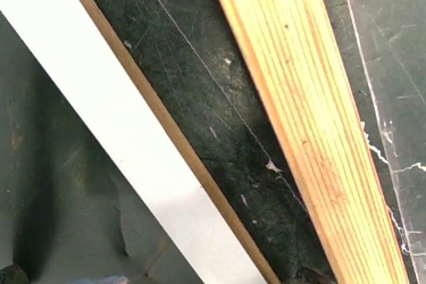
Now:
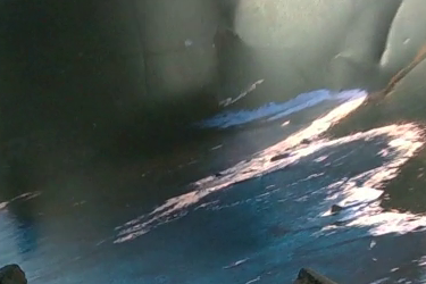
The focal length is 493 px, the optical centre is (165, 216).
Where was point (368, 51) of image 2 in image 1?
[111, 248]
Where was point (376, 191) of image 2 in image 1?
out of view
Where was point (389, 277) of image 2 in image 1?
out of view
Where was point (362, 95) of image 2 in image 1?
[124, 279]
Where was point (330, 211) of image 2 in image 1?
out of view
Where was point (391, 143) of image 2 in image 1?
out of view
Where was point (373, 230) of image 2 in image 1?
out of view
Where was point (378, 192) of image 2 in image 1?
out of view
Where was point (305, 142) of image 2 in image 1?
out of view
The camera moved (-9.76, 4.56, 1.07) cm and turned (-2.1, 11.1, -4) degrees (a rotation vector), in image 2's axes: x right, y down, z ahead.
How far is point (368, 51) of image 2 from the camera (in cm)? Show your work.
Same point in image 1: (111, 248)
Lens distortion: small
With the camera's turn undone = (111, 248) rotated by (2.1, -11.1, 4) degrees = (10, 223)
Parallax in x = 10 - 368 = -358 px
Pixels from centre = 10 - 165 = -155 px
Depth = (focal length * move right - pixels from centre * move ahead) / parallax = (493 * (-9.76) - (-155) * 1.07) / (-358) = (-4811.68 - (-165.85)) / (-358) = -4645.83 / (-358) = 13.0 cm
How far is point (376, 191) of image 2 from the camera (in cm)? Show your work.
Same point in image 1: out of view, so can't triangulate
Estimated depth ≈ 15.6 cm
